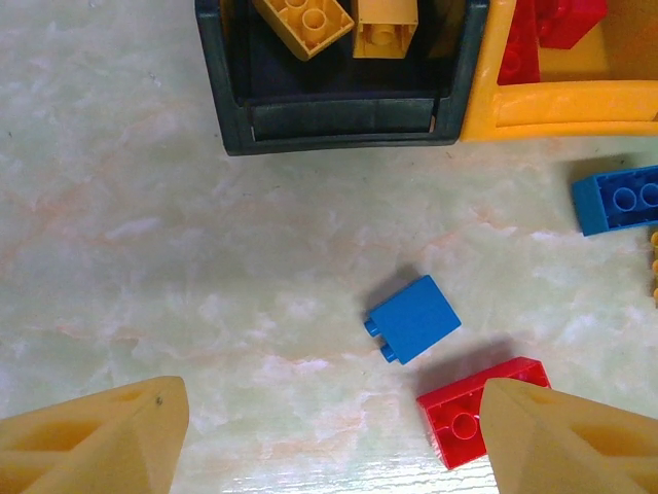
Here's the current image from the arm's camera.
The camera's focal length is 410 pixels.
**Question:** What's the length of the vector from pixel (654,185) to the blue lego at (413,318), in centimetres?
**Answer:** About 15.2 cm

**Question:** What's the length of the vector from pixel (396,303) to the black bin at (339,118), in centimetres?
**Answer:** About 9.7 cm

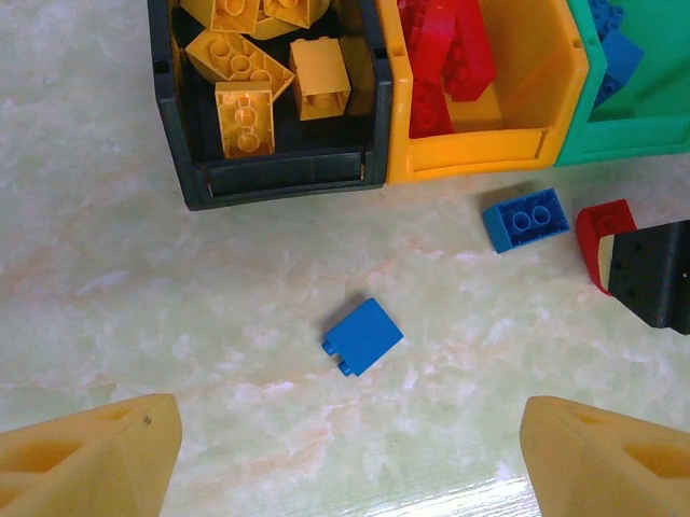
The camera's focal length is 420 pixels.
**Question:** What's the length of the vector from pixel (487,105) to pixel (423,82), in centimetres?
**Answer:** About 6.4 cm

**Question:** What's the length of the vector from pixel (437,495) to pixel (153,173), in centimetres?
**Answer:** About 27.1 cm

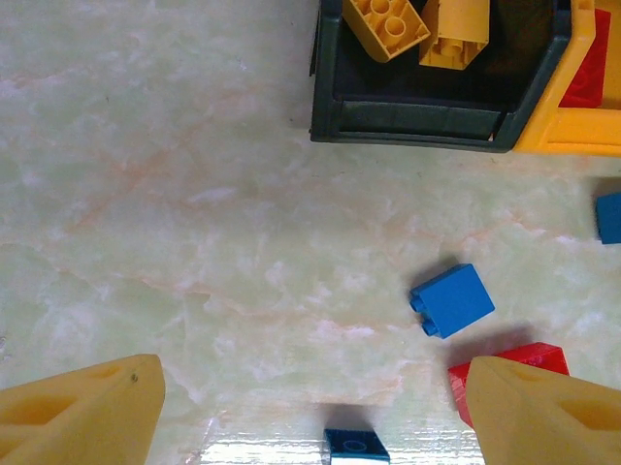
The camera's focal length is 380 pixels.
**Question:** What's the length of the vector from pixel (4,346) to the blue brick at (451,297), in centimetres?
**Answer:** About 26.1 cm

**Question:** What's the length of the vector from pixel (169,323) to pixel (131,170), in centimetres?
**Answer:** About 9.6 cm

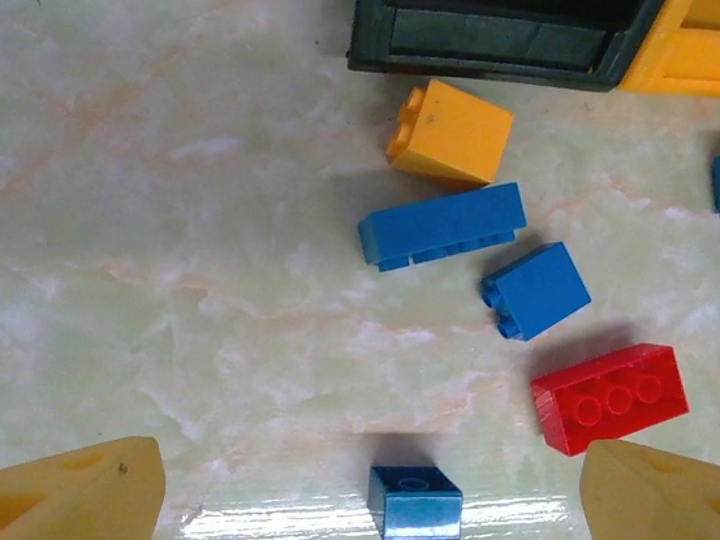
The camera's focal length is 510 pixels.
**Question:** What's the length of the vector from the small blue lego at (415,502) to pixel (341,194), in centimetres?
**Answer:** About 13.3 cm

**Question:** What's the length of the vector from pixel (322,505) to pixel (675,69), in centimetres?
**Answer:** About 24.5 cm

